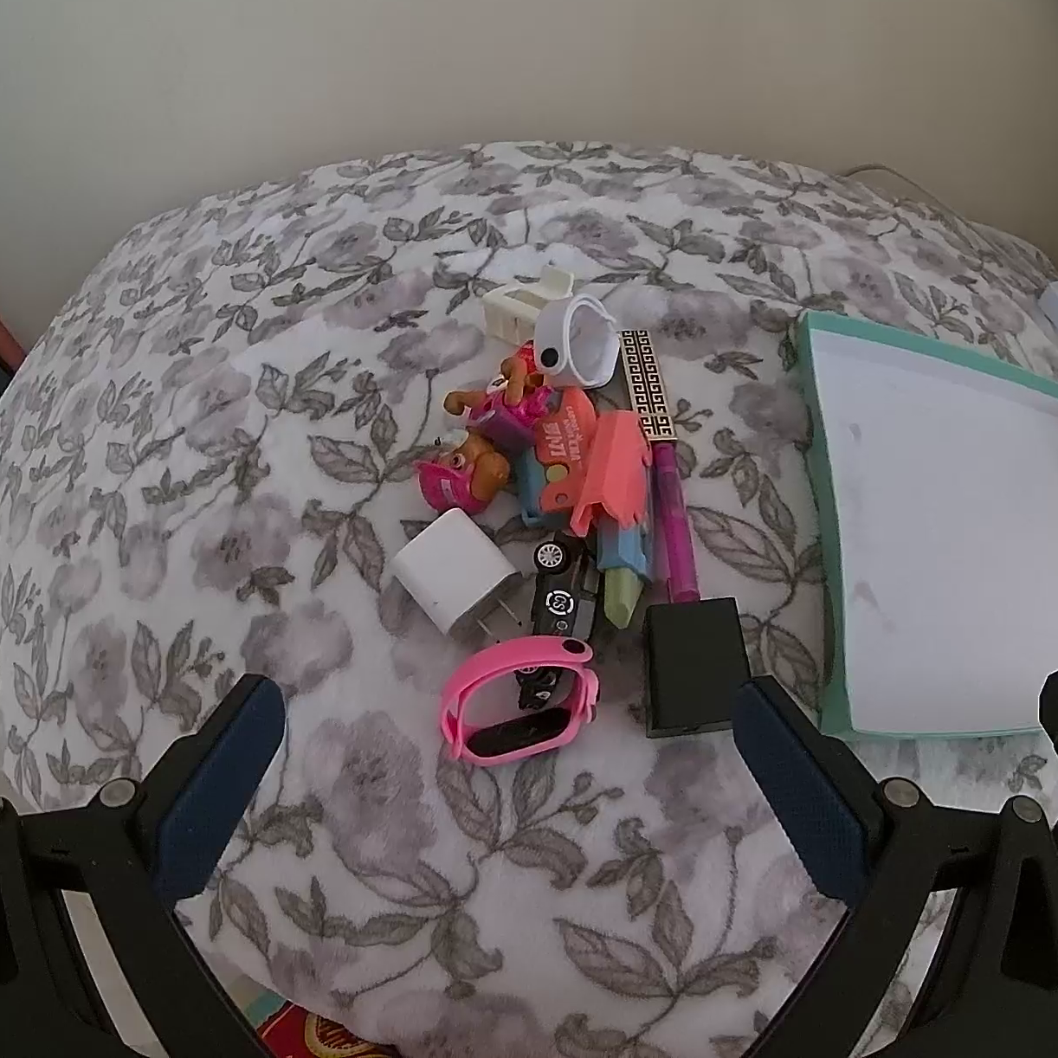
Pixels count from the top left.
<question>Need depth of the floral blanket at (x=187, y=497) from the camera.
Options: 12.0 inches | 22.2 inches</question>
<answer>12.0 inches</answer>
<question>Would you say the pink watch at (x=552, y=727) is wider than 4.9 inches?
Options: No | Yes</question>
<answer>No</answer>
<question>How far does the pink watch at (x=552, y=727) lie from the point of view of this shot?
Options: 2.8 inches | 13.6 inches | 4.7 inches | 8.0 inches</question>
<answer>8.0 inches</answer>
